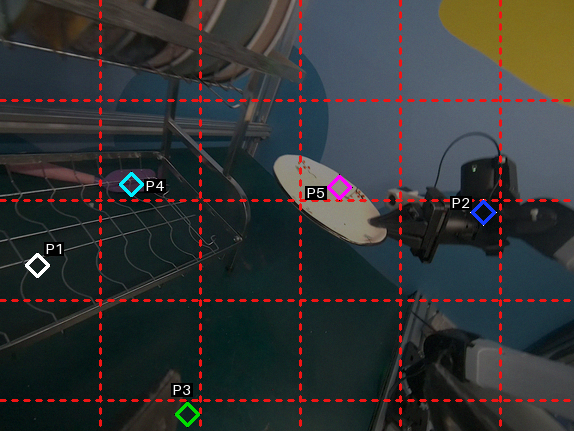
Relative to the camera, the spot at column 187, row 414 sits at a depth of 0.277 m.
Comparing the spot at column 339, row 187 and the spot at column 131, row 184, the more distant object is the spot at column 131, row 184.
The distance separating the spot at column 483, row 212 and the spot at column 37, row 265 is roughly 0.626 m.
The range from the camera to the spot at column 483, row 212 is 0.344 m.
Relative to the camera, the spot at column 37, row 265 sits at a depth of 0.334 m.
